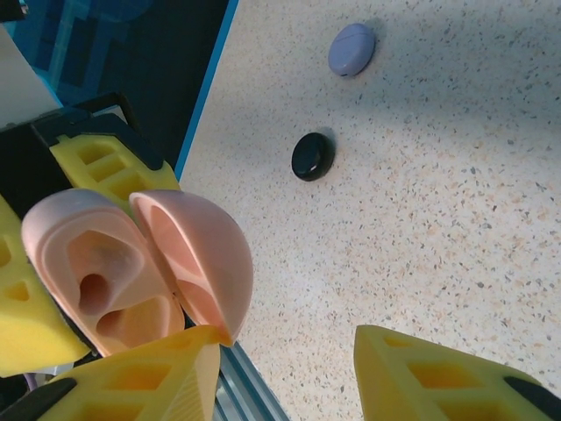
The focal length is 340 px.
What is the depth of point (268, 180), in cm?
41.7
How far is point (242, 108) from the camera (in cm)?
51.2
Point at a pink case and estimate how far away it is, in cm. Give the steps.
Location: (124, 280)
Edge pixels: (39, 276), (251, 258)
Apparent size = √((251 − 39)² + (276 − 258)²) = 213 px
Real size ≈ 4.5 cm
Depth = focal length × real size / apparent size = 340 × 4.5 / 213 = 7.2 cm
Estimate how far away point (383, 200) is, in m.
0.28
